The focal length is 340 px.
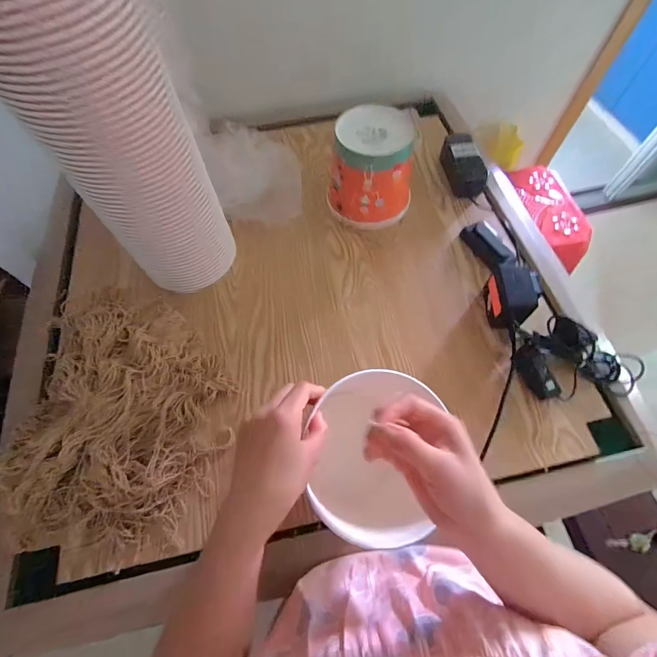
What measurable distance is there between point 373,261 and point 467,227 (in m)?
0.184

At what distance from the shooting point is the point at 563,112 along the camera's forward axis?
106.8cm

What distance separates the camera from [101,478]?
1.344 ft

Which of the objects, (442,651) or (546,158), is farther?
(546,158)

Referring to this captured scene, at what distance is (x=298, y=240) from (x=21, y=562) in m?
0.591

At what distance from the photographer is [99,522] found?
41.0cm

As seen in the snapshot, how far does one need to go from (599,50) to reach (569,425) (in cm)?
110.0

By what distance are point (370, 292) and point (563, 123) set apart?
105.3 centimetres

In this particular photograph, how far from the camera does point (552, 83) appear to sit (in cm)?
102.7

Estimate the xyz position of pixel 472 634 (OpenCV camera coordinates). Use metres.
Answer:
(0.113, 0.241, 0.266)

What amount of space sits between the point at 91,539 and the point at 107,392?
175 mm

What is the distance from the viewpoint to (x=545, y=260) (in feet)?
1.981

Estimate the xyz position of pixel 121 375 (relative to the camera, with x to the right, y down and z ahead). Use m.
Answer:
(-0.276, 0.063, 0.452)

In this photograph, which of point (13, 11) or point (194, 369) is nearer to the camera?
point (13, 11)

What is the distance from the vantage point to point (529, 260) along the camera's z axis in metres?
0.600

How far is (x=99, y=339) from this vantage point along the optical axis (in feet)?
1.649

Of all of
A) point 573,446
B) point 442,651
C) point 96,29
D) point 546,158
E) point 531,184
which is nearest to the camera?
point 442,651

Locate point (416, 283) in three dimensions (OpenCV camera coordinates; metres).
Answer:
(0.153, -0.078, 0.588)

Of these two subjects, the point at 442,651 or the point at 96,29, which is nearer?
the point at 442,651

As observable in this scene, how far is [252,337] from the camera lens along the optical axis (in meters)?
0.548

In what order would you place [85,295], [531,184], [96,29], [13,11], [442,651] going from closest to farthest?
[442,651] → [13,11] → [96,29] → [85,295] → [531,184]

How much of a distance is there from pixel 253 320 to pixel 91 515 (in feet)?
1.076

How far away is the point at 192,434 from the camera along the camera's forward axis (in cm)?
46.4
